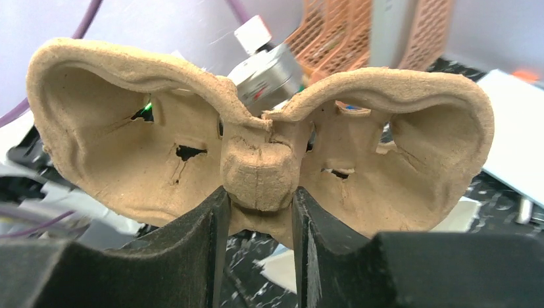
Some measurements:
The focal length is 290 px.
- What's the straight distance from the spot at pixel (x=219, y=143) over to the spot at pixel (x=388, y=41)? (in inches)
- 18.3 in.
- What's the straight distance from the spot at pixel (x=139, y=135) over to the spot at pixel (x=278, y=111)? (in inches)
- 3.7 in.
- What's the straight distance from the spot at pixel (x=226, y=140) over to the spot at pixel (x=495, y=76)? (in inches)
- 26.7 in.
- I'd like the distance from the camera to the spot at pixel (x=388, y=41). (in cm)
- 51.0 cm.
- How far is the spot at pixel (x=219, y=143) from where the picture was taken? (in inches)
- 6.5 in.
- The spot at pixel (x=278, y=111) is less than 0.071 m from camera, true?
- Nope.
